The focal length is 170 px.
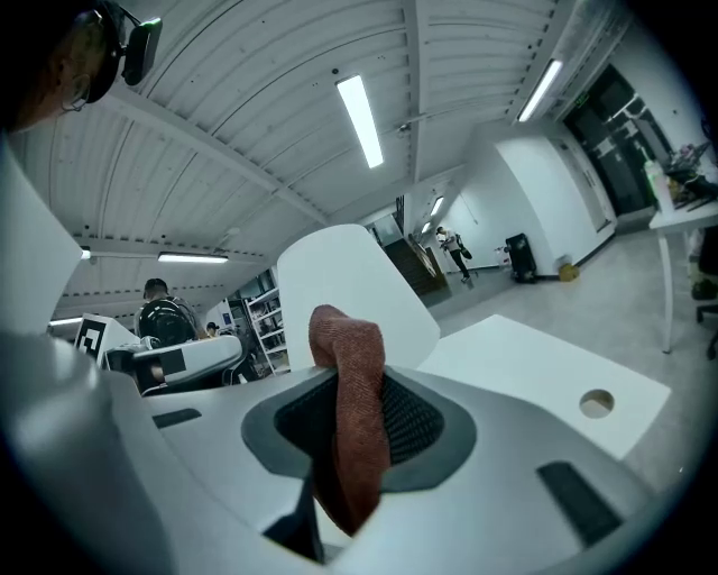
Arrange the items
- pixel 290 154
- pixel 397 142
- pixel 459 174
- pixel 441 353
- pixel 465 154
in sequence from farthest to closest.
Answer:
pixel 459 174 > pixel 465 154 > pixel 397 142 > pixel 290 154 > pixel 441 353

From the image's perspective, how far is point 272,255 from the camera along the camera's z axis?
3.968 meters

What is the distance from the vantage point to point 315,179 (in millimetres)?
2317

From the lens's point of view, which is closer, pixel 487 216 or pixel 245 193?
pixel 245 193

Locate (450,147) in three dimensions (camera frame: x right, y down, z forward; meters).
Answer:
(1.640, -2.424, 2.357)

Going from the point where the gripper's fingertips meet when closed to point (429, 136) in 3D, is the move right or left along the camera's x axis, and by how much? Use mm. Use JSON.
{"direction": "right", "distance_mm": 1081}

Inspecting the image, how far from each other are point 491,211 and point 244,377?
517.4 centimetres

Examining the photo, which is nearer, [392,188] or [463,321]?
[463,321]

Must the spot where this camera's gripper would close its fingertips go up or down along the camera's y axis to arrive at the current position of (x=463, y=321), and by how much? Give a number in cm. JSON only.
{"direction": "down", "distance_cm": 57.9}

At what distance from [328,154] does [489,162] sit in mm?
2672

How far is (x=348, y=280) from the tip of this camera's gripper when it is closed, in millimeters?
90

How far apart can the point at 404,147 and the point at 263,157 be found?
205.9cm

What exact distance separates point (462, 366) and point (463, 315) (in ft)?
9.038

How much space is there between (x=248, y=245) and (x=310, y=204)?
5.388ft

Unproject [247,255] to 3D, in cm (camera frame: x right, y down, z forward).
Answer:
(-258.3, -62.2, 348.3)

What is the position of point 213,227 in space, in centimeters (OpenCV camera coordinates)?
(-234.1, -88.5, 216.6)

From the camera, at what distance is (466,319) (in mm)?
2462

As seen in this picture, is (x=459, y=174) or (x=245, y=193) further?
(x=459, y=174)

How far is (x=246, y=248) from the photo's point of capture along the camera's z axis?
128.86 inches

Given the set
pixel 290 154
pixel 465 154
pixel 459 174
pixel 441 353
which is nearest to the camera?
pixel 441 353

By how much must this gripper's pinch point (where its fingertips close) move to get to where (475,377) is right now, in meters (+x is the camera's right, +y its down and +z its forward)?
(0.288, 0.178, 0.226)

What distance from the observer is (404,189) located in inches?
122.94

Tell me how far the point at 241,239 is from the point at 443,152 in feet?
13.650

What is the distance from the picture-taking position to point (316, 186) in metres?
2.501

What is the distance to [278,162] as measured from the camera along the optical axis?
5.657ft

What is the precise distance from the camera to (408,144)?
2.161 m

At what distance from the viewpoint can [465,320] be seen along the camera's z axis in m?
2.439
